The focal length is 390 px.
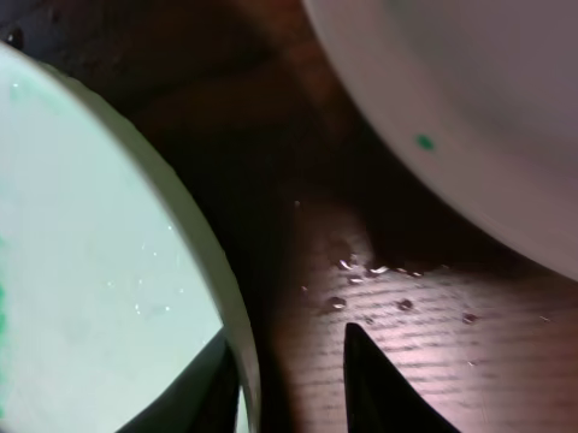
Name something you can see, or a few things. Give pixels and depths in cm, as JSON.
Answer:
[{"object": "plate", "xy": [24, 241], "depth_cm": 13.0}]

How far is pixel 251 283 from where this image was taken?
5.03 inches

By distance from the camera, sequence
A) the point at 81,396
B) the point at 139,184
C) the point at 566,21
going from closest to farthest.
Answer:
the point at 566,21 < the point at 139,184 < the point at 81,396

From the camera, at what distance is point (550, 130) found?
0.088m

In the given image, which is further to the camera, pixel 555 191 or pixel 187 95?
pixel 187 95

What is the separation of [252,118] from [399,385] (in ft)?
0.259

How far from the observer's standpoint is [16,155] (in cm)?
12.0

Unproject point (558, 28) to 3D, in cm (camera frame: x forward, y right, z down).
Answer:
(8.3, 5.7, -4.0)

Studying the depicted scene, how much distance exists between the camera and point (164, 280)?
11.3cm

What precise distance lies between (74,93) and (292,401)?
120mm

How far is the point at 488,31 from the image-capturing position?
0.088 metres

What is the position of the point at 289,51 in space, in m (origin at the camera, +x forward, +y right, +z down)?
(0.104, 0.000, -0.044)

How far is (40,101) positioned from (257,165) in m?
0.065

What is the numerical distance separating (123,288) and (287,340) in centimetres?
5.5

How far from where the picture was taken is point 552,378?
0.338 feet

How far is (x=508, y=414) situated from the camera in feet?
0.361

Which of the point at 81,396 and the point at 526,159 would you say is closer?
the point at 526,159

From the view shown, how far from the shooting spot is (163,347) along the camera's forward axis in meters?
0.120
